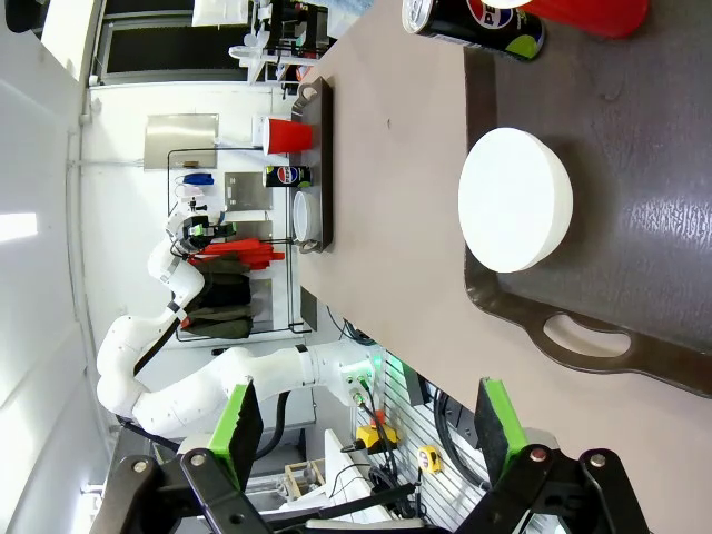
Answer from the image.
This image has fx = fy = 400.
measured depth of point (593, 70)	9.6 in
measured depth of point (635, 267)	9.4 in
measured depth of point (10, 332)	78.3 in
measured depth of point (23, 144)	83.7 in
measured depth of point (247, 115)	156.2 in
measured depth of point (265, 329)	175.3 in
